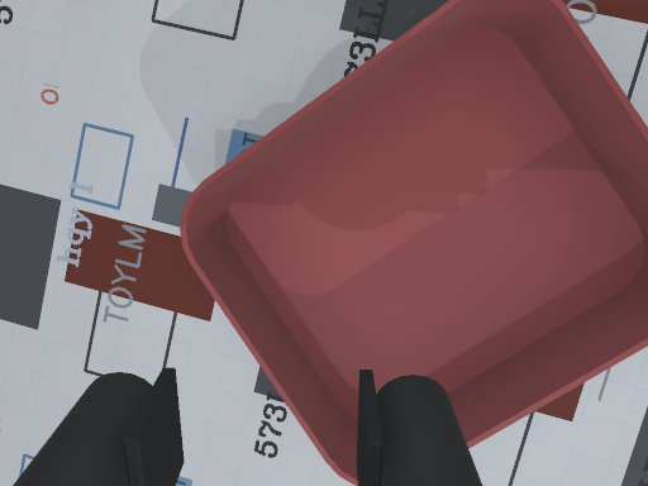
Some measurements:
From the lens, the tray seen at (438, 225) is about 8 inches away.
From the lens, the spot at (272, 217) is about 9 inches away.
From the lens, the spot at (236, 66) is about 9 inches away.
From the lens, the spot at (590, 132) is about 8 inches away.
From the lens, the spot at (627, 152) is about 7 inches away.
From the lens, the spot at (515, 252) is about 8 inches away.
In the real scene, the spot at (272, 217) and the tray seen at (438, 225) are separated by 3 inches, point to point.
